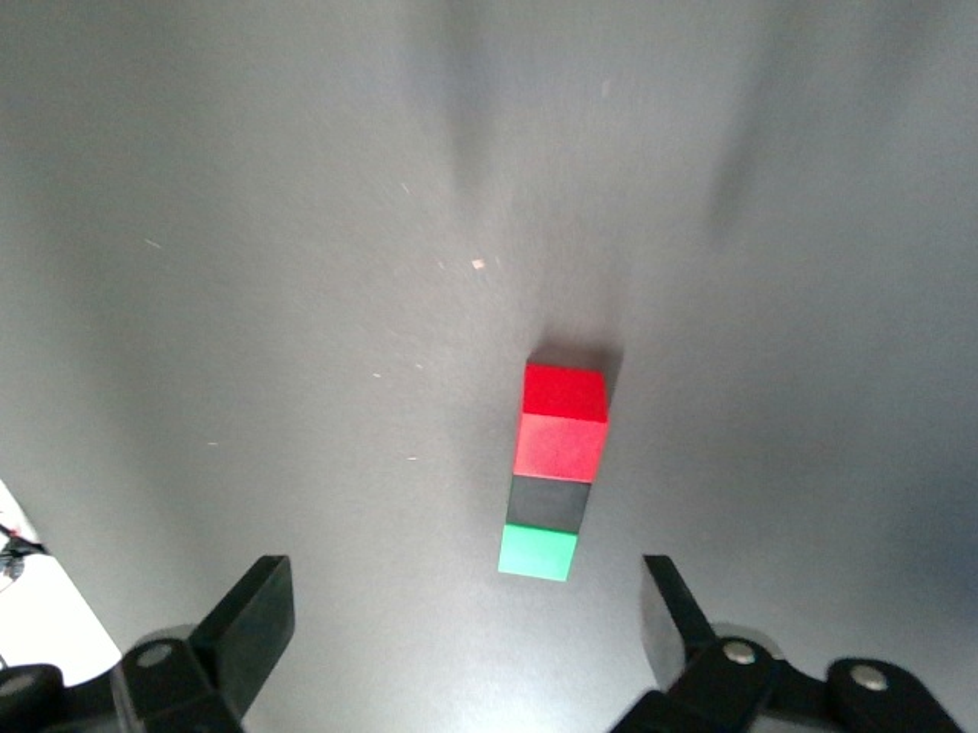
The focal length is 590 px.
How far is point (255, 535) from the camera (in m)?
0.355
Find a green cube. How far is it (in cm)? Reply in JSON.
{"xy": [538, 553], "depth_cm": 28.9}
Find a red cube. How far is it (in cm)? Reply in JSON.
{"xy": [561, 431], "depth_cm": 24.0}
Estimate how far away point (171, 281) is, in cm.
25.8
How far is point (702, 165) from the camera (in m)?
0.207
